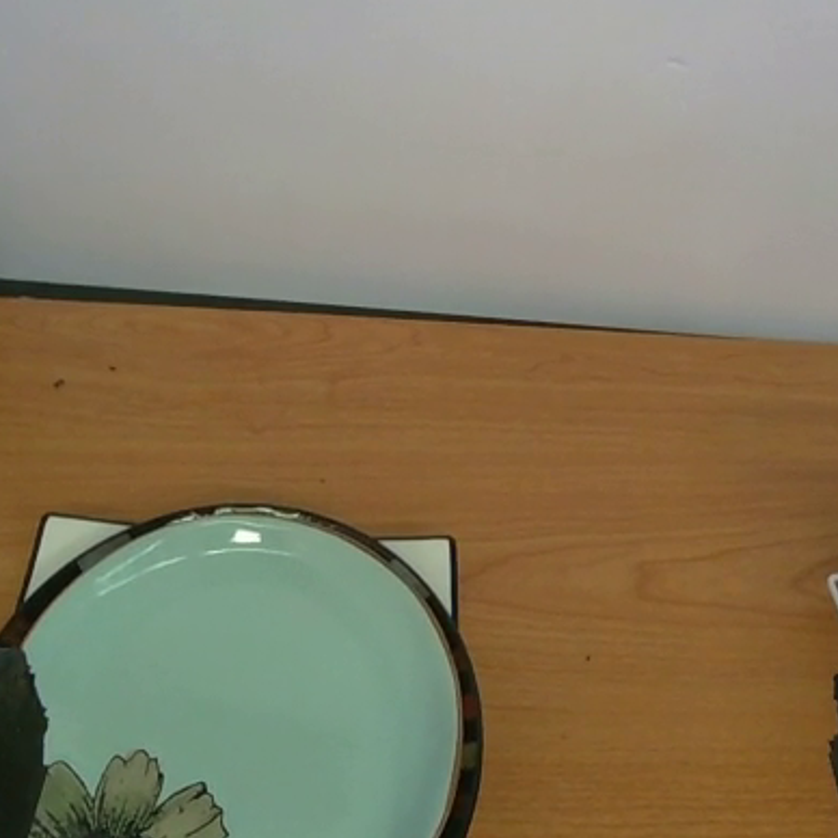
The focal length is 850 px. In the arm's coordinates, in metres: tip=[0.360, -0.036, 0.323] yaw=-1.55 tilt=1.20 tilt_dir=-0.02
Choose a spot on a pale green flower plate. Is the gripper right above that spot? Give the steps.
Pale green flower plate: at (260, 690)
Spot straight below the gripper: below the image
Gap right in the image ~ -0.051 m
Gap up in the image ~ 0.129 m
Image right, in the arm's axes = (cos(yaw), sin(yaw)) = (cos(-1.55), sin(-1.55)) = (0.021, -1.000)
Image up, in the arm's axes = (-sin(yaw), cos(yaw)) = (1.000, 0.021)
Move = gap right * image right + gap up * image up = -0.051 * (0.021, -1.000) + 0.129 * (1.000, 0.021) = (0.128, 0.054) m
New position = tip + move = (0.360, -0.036) + (0.128, 0.054) = (0.488, 0.018) m
Length of the move = sqrt(0.128**2 + 0.054**2) = 0.139 m
Lined up (within 0.02 m)? 0.139 >= 0.02, so no
